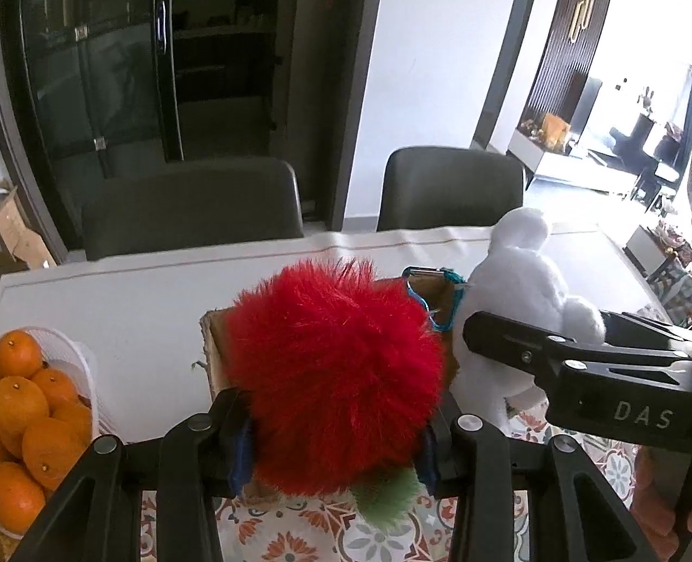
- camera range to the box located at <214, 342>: 238 mm
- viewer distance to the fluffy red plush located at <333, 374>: 81 mm
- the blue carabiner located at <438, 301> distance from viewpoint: 333 mm
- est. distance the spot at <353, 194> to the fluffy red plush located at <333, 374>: 1507 mm
